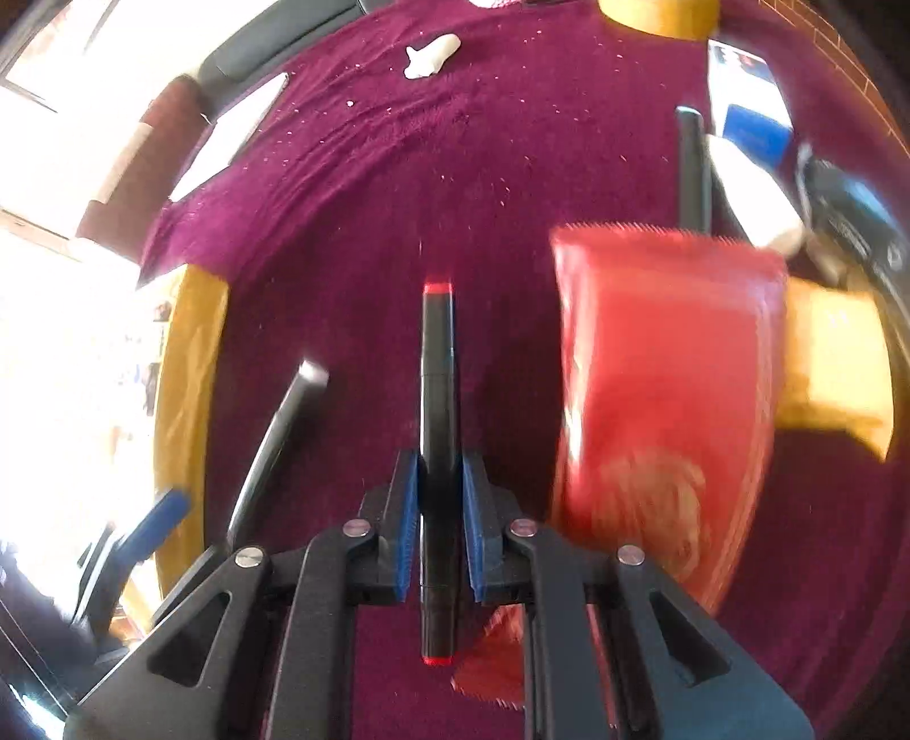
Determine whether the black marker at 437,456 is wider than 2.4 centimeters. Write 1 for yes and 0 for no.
0

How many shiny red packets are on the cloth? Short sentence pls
There is one shiny red packet.

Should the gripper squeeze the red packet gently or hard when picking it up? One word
Gently

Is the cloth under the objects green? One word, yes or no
No

